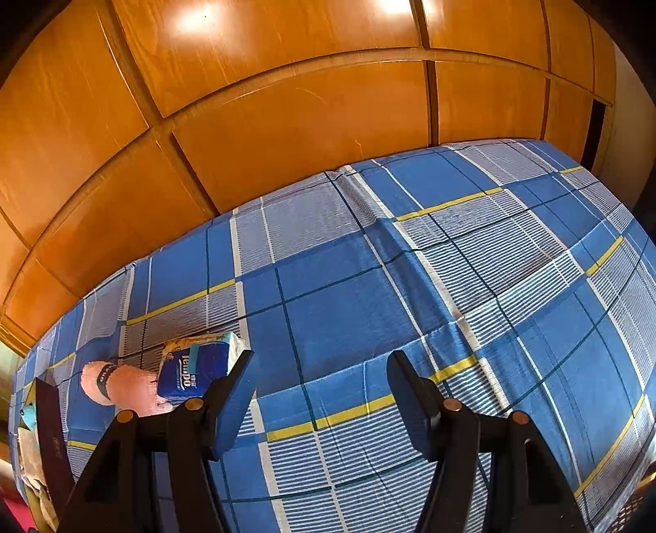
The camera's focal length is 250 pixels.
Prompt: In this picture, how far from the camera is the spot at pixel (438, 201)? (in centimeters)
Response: 26 cm

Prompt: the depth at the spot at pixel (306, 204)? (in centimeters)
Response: 30 cm

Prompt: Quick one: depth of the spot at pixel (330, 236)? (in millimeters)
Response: 258 mm

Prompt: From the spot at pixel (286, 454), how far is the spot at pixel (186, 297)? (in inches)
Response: 8 in

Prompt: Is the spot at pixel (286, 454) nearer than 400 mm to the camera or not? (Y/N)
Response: Y

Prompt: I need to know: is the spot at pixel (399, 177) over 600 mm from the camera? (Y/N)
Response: N

